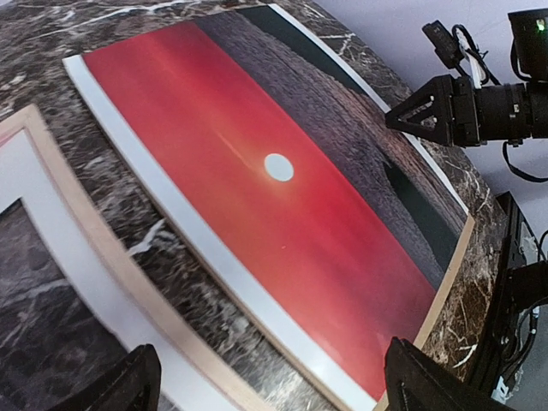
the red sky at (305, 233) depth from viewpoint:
0.227 metres
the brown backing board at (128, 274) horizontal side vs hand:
Left
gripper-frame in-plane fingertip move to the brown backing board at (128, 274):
Left 0.092 metres; down 0.023 metres
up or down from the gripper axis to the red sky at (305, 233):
Down
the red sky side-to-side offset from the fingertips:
Right 0.027 metres
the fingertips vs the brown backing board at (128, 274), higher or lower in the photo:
Lower
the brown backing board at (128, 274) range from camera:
0.172 metres
